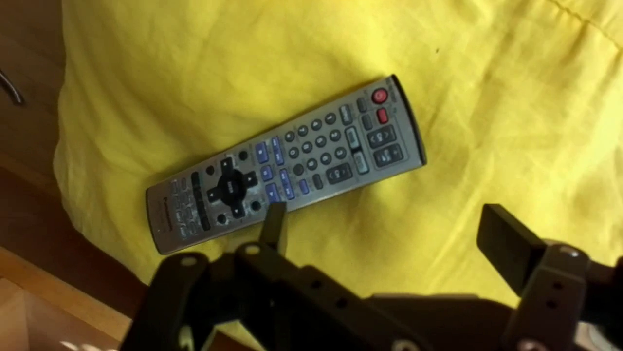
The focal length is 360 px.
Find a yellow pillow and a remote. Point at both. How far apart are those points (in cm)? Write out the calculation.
Yellow pillow: at (193, 72), depth ≈ 19.3 cm
Remote: at (347, 145), depth ≈ 19.4 cm
Gap across the image ≈ 9.2 cm
Depth gap = 19.4 − 19.3 = 0.1 cm
Total distance = √(gap across the image² + depth gap²) = √(9.2² + 0.1²) = 9.2 cm
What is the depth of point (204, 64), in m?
0.19
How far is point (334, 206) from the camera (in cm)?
21.0
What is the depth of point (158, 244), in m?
0.25
